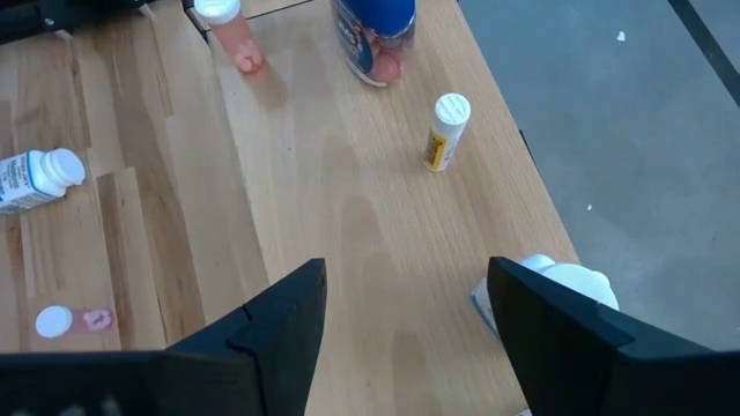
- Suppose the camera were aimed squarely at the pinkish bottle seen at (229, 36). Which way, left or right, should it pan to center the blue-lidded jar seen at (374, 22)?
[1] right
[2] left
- 1
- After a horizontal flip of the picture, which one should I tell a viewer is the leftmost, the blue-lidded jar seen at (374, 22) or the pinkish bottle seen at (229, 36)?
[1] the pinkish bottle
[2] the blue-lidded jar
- 2
